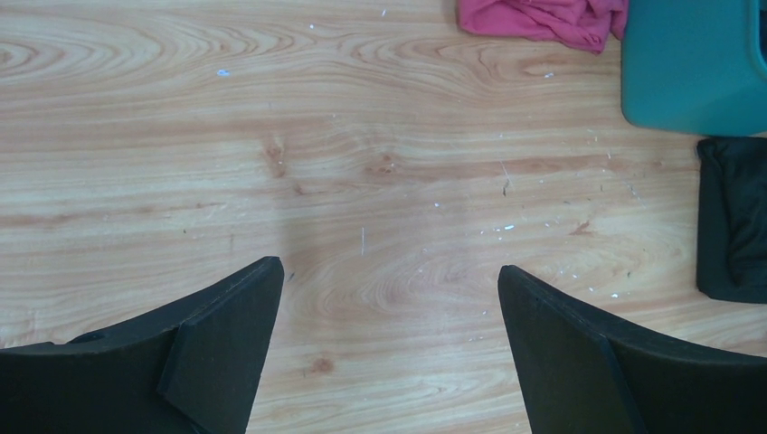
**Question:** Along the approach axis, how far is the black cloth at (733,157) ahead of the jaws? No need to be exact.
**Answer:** 21 centimeters.

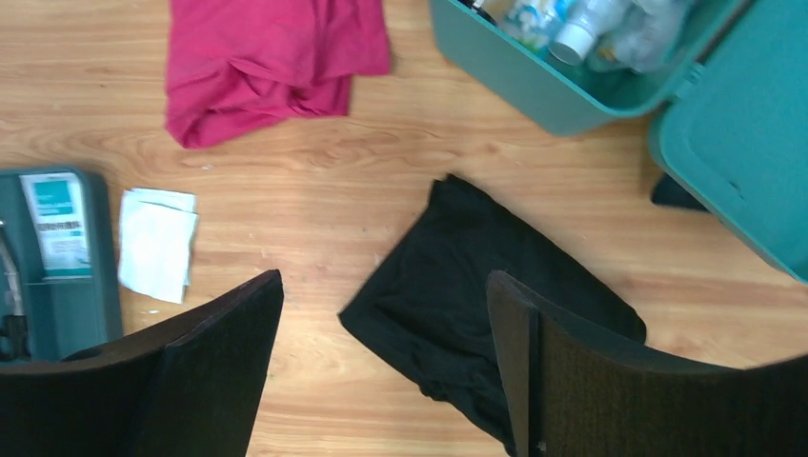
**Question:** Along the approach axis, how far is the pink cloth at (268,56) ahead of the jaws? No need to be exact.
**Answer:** 24 centimeters.

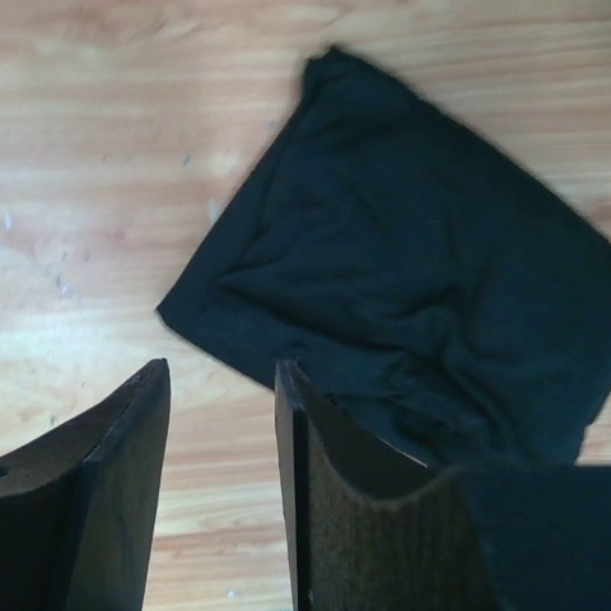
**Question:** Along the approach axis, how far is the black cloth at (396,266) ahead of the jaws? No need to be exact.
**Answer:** 10 centimeters.

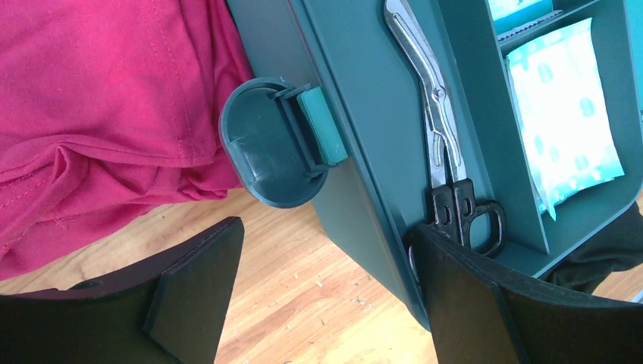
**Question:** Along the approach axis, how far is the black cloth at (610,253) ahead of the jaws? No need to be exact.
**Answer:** 6 centimeters.

